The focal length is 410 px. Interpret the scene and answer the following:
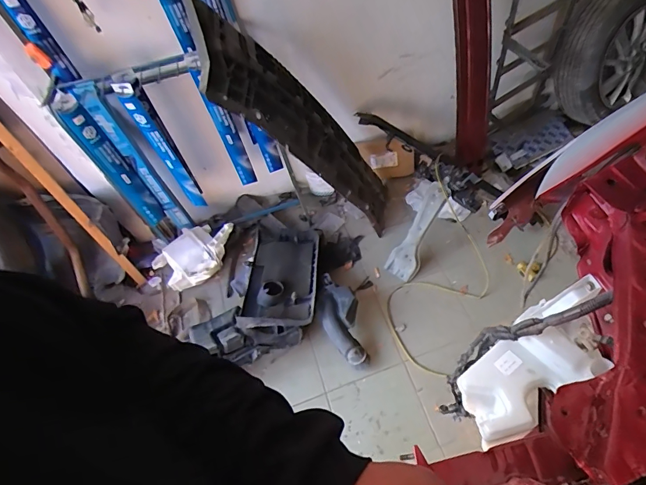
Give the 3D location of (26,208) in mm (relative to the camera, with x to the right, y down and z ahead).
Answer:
(-1154, -131, 1732)

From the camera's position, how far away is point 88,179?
64.30 inches

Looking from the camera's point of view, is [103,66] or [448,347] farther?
[448,347]

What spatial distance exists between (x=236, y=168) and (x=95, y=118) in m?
0.478

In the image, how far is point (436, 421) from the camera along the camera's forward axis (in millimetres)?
1358

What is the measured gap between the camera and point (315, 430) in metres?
0.325

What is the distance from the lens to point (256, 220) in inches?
73.62

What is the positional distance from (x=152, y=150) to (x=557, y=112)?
5.939ft

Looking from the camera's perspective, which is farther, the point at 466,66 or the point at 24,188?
the point at 24,188

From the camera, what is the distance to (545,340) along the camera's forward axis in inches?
25.24

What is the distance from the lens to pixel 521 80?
175.8 centimetres

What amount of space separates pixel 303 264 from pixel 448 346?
0.632m

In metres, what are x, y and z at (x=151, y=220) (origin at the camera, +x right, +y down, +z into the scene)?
(-0.632, -0.083, 1.599)

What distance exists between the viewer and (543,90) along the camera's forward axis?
1930mm

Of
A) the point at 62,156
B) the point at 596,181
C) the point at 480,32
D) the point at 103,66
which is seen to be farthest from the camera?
the point at 62,156

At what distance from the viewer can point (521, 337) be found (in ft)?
2.159

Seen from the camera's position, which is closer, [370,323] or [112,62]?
[112,62]

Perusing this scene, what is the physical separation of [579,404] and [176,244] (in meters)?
1.572

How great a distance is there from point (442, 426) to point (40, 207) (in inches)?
67.98

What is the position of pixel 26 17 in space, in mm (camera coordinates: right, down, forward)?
(-753, -576, 1130)

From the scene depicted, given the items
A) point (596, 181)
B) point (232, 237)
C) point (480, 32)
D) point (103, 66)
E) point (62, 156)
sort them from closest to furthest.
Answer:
point (596, 181) < point (103, 66) < point (480, 32) < point (62, 156) < point (232, 237)

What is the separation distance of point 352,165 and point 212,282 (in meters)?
0.780

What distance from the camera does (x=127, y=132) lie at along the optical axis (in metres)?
1.331
